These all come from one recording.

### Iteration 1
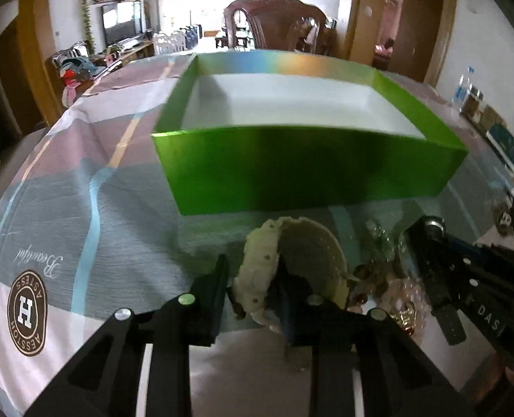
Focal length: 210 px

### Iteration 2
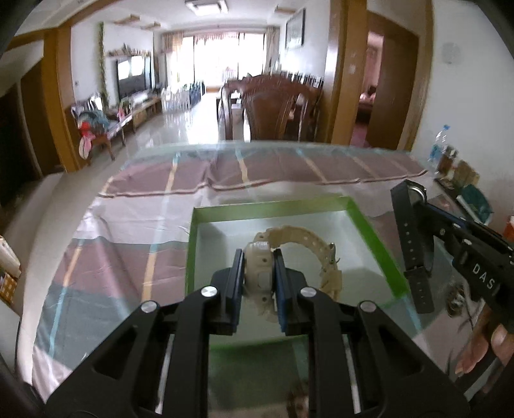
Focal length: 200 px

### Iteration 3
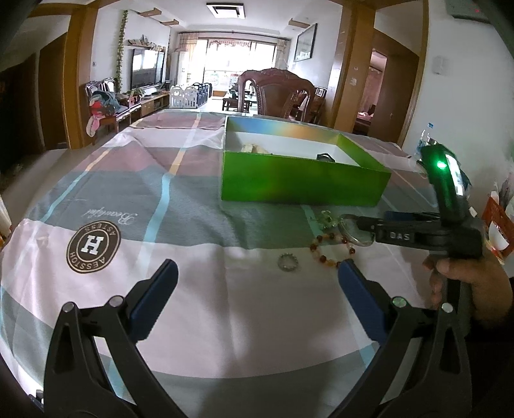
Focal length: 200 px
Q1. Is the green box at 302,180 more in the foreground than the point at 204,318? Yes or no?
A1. no

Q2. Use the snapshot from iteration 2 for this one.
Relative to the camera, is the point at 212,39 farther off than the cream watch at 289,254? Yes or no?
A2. yes

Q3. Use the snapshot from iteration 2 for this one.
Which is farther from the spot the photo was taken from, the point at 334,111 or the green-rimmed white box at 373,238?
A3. My answer is the point at 334,111.

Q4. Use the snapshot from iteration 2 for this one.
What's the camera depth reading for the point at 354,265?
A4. Depth: 29.9 cm.

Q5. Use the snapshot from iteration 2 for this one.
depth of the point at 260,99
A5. I'd say 85.8 cm.

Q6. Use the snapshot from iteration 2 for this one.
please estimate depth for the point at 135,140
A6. Estimated at 271.1 cm.

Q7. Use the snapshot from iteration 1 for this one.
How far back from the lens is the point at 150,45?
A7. Around 316.1 cm.

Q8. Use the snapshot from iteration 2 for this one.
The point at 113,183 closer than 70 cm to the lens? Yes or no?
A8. yes

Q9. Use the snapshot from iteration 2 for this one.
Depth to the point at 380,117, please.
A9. Approximately 254.5 cm.

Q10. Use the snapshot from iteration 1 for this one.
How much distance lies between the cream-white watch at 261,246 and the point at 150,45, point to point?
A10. 521.5 cm or so.

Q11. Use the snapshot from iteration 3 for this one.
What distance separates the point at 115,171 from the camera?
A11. Looks like 29.0 cm.

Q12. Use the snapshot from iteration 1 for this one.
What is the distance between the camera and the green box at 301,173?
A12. Its depth is about 13.0 cm.

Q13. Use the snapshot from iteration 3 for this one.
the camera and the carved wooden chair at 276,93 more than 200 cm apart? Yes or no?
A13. no

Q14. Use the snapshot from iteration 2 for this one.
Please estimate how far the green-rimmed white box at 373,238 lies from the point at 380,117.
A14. 326.3 cm or so.

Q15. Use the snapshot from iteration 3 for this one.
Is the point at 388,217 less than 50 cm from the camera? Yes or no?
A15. yes

